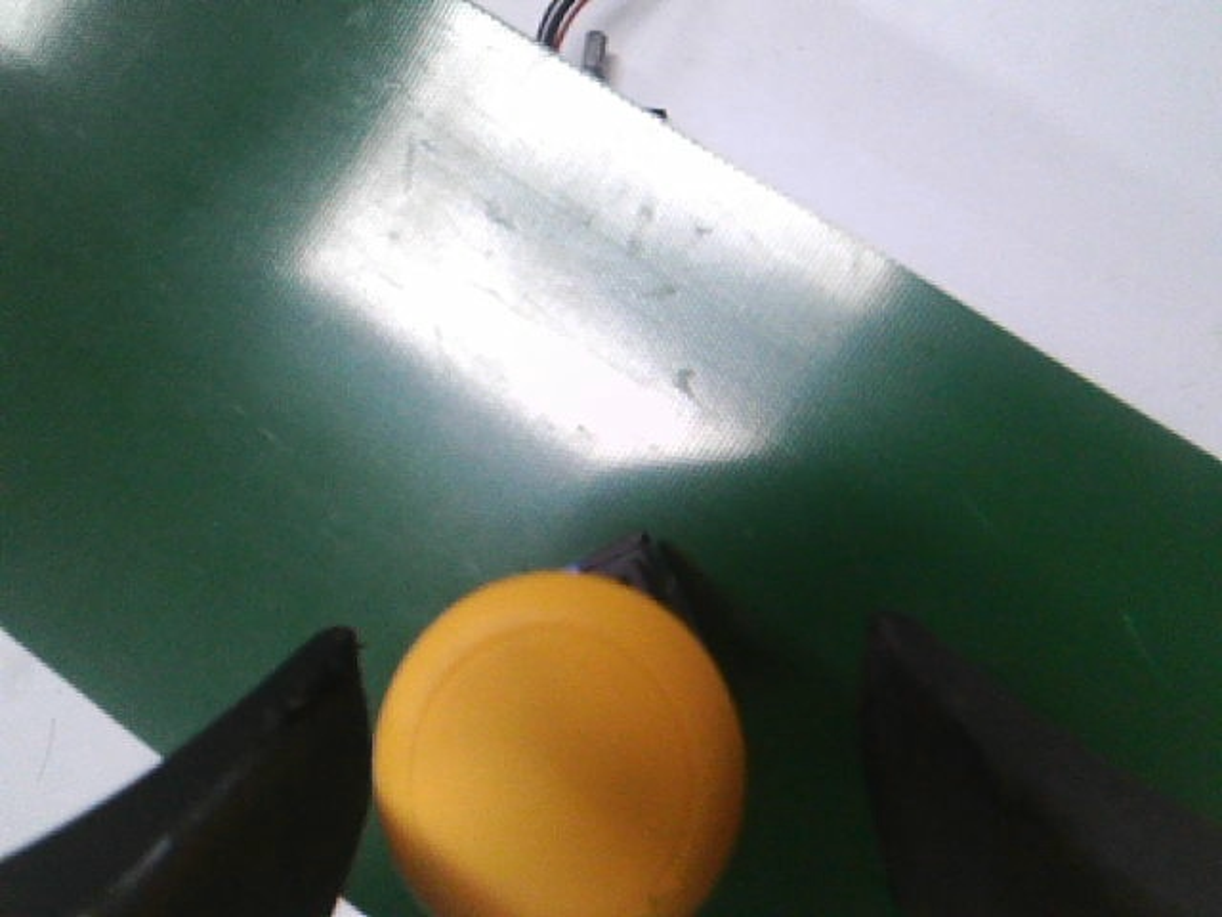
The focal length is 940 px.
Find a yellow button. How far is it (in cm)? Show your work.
Location: (558, 744)
Edges: (375, 745), (741, 745)
Size in the image = 741 - 375 = 366 px
True size ≈ 3.8 cm
Depth = focal length · true size / size in the image = 940 · 3.8 / 366 = 9.8 cm
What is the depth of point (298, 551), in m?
0.18
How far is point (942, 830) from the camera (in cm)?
9.4
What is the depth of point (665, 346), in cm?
17.4
